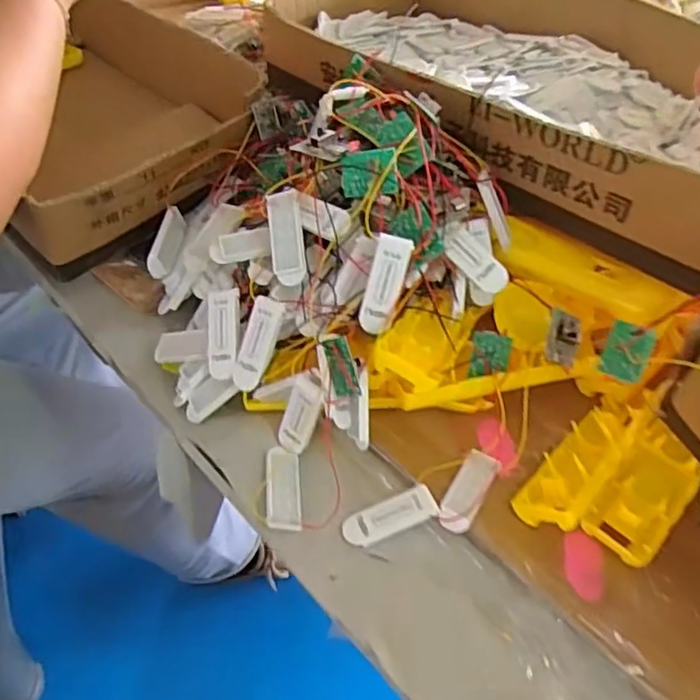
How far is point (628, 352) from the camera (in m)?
0.386
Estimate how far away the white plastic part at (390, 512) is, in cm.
37.7
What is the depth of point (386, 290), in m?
0.369
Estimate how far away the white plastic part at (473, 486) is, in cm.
38.9
